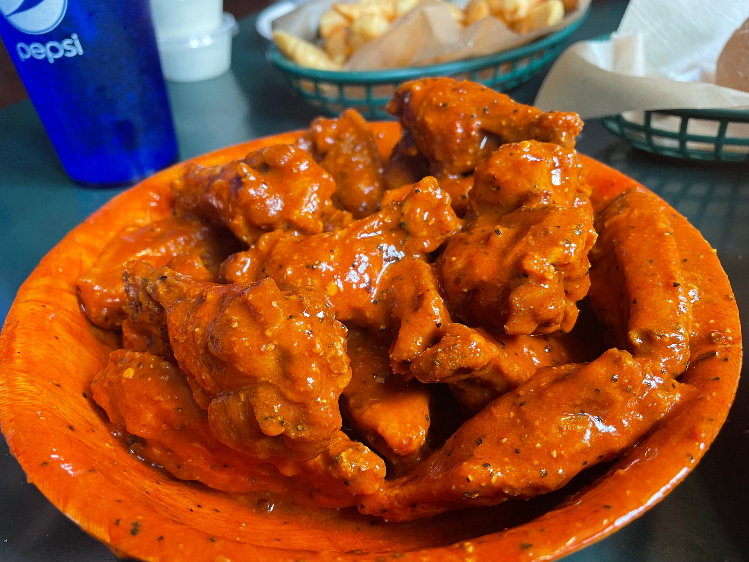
Can you estimate how long the white plastic sauce cup @ 198,53 is (centimetres)? Roughly is fine.
Answer: 6 centimetres.
closer to camera: the french fry @ 303,52 or the white plastic sauce cup @ 198,53?
Answer: The french fry.
Is the french fry @ 303,52 more than 3 centimetres wide, edge to edge? True or false?
Answer: False.
